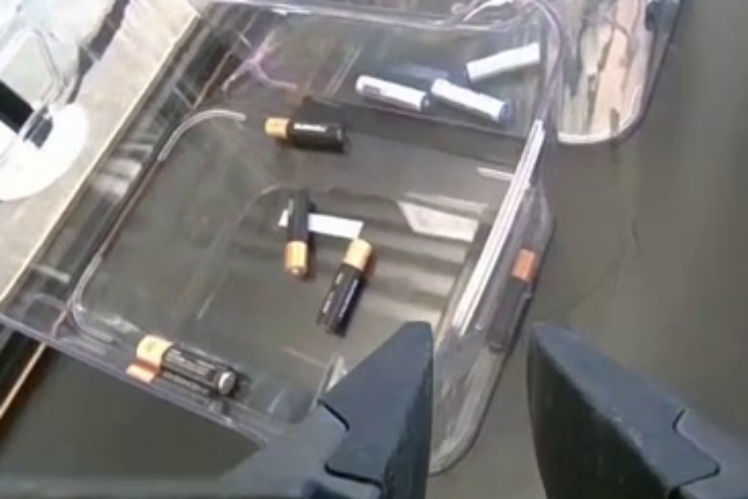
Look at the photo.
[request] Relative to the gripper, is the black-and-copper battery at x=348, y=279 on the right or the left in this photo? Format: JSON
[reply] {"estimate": "left"}
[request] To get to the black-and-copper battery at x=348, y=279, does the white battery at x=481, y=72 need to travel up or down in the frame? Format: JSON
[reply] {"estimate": "down"}
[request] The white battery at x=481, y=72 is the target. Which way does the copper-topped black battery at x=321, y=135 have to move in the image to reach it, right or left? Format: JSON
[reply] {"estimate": "right"}
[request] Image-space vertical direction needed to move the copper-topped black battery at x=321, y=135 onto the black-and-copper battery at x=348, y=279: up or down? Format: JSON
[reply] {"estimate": "down"}
